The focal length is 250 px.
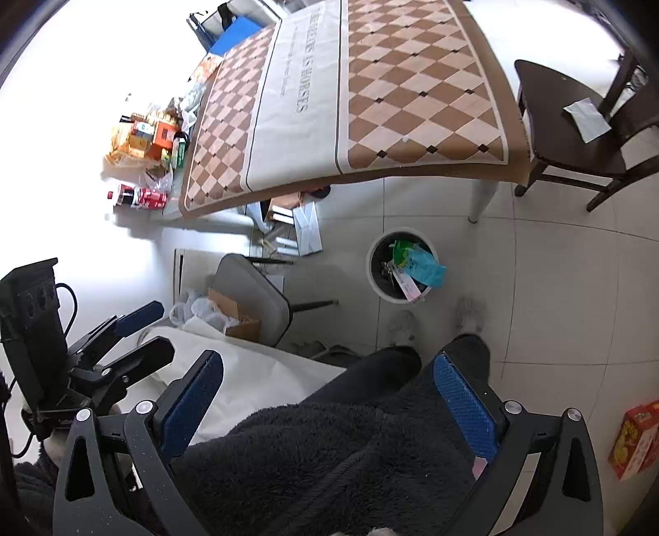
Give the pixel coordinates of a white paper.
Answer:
(587,118)

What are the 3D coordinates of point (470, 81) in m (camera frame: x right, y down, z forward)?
(0.254, -0.352, 0.301)

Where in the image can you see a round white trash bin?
[372, 272]

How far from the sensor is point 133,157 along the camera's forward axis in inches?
25.38

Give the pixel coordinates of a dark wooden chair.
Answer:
(569, 136)

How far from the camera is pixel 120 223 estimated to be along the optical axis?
2.429 feet

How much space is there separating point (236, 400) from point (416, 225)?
98.3 centimetres

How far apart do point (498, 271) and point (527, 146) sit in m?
0.753

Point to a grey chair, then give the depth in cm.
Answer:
(251, 293), 89.5 cm

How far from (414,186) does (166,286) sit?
120.0cm

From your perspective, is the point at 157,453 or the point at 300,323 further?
the point at 300,323

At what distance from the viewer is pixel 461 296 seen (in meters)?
0.968

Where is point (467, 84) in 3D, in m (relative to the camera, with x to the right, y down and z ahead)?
(0.247, -0.344, 0.305)

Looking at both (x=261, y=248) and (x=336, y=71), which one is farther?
(x=261, y=248)

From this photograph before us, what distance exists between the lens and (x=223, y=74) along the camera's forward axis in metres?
0.642

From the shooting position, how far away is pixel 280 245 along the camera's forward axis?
1.305 meters

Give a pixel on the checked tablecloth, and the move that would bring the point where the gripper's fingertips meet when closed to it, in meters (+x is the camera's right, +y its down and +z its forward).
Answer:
(371, 95), offset (0.079, -0.385, 0.263)

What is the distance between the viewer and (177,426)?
0.066 m

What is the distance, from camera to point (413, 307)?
1062 millimetres

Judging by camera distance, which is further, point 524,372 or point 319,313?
point 319,313

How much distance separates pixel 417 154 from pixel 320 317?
1006 mm

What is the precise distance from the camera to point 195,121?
27.66 inches
